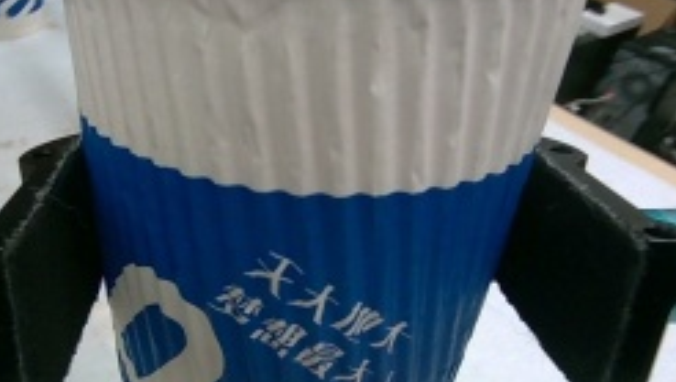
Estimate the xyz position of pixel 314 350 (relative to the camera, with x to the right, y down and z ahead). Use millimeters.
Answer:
(-3, 20, 75)

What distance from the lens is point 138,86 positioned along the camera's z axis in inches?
2.39

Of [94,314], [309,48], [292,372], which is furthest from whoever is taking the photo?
[94,314]

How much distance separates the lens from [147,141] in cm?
6.3

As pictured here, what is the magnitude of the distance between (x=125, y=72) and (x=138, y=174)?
0.039 feet

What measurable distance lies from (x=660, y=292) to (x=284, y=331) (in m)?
0.045

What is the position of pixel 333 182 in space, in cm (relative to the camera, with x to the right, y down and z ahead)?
(-0.1, -0.1, 6.4)

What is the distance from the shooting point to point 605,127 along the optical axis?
5.605 ft

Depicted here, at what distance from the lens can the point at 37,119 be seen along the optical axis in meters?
0.325

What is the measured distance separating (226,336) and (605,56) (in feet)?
5.782

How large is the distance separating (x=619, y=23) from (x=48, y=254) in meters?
1.780

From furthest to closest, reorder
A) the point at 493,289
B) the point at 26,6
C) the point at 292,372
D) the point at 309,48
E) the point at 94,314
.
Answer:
the point at 26,6 → the point at 493,289 → the point at 94,314 → the point at 292,372 → the point at 309,48

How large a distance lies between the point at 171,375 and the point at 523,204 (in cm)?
5.9

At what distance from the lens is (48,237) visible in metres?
0.074

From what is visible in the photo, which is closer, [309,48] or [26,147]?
[309,48]

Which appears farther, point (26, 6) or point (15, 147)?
point (26, 6)

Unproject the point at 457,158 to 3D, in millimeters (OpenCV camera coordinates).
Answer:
(13, -4, 68)

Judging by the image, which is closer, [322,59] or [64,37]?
[322,59]

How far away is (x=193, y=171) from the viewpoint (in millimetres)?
63

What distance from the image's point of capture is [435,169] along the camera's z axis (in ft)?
0.220

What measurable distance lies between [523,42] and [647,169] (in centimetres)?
41.6

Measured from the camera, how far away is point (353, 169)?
6.4cm

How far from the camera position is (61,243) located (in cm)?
7.8
